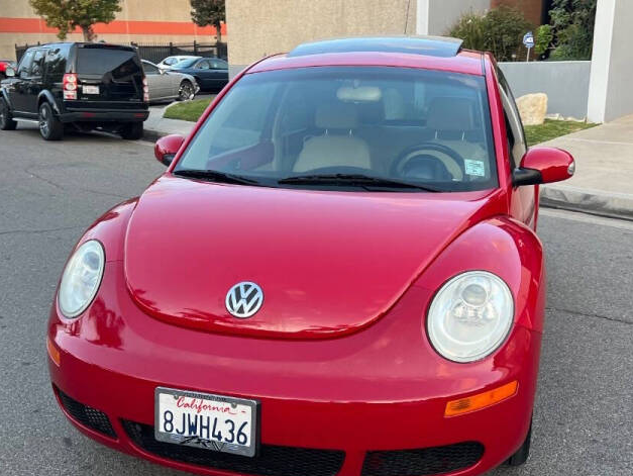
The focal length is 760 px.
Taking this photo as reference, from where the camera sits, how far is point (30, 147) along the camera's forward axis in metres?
13.2

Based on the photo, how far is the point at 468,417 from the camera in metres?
2.30

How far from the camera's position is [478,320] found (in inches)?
95.5

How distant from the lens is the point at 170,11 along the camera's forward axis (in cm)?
5908

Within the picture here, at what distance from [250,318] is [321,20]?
20.9m

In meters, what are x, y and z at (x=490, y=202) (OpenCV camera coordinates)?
(0.69, -0.14, 3.06)

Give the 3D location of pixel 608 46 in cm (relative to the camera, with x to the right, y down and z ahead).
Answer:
(504, -329, 1335)

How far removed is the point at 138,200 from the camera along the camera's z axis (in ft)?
10.5

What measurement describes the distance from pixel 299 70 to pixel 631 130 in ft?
33.4

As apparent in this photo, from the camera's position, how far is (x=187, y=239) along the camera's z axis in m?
2.75

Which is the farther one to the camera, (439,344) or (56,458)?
(56,458)

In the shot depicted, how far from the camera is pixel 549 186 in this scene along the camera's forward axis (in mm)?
8873

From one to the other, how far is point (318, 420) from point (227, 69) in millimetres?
23820

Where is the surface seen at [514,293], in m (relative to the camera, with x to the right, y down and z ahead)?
(0.66, 0.19, 2.53)

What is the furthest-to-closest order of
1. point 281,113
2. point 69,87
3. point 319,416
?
point 69,87 → point 281,113 → point 319,416

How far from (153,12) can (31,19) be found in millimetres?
9048

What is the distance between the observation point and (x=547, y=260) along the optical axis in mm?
6000

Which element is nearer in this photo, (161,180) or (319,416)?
(319,416)

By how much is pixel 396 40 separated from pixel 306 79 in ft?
2.53

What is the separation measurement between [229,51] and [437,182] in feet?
79.8

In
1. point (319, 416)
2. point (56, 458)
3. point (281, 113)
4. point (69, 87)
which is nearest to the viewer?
point (319, 416)

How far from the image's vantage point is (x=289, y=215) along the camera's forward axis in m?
2.85

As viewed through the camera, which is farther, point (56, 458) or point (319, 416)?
point (56, 458)
